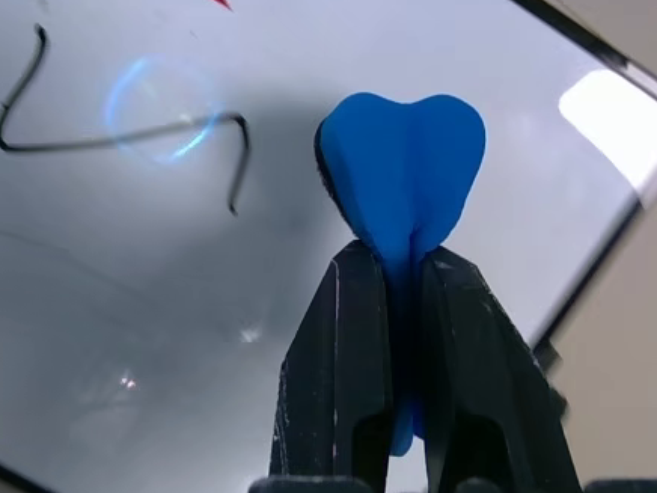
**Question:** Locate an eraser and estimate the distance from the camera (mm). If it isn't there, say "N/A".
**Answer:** (403,169), 115 millimeters

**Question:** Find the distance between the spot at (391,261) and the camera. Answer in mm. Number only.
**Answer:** 112

